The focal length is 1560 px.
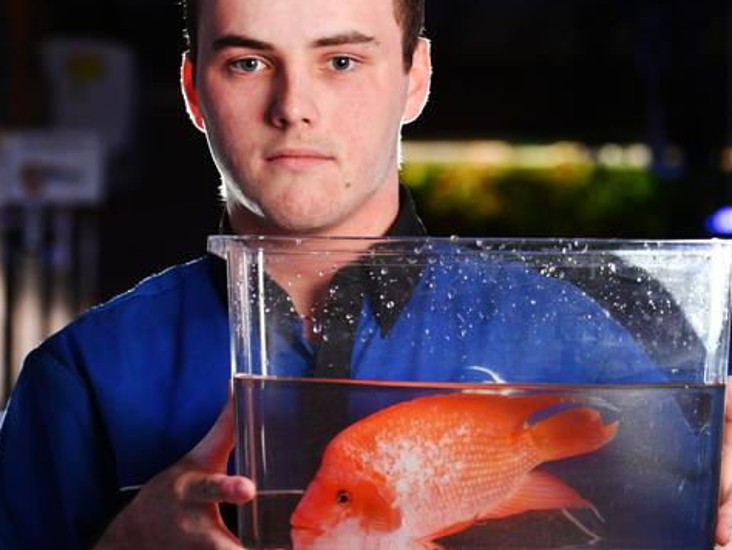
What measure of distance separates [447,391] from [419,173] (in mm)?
11739

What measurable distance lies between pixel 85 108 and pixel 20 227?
784mm

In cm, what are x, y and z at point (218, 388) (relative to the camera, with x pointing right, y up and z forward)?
(-12, -9, 131)

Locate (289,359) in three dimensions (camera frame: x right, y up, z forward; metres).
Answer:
(-0.05, -0.05, 1.00)

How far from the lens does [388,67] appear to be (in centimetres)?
128

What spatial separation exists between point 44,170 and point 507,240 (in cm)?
688

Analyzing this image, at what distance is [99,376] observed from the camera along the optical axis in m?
1.30

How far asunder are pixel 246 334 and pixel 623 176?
11.8m

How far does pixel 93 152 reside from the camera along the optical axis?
7.69 meters

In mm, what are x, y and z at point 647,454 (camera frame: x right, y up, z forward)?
(174, -111, 965)

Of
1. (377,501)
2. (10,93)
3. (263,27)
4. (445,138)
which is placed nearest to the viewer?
(377,501)

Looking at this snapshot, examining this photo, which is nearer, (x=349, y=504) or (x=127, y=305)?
(x=349, y=504)

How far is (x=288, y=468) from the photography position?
0.97 metres

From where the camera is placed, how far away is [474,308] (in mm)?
1020

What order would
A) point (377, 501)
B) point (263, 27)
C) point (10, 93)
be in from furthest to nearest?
point (10, 93), point (263, 27), point (377, 501)

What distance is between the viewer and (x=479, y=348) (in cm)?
99

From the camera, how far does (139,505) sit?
1050mm

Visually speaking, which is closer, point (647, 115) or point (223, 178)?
point (223, 178)

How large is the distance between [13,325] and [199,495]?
8.28 metres

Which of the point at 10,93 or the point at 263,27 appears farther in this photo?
the point at 10,93

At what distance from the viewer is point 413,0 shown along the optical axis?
4.34 ft

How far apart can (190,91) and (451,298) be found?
1.46ft

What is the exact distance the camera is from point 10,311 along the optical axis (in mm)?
8995
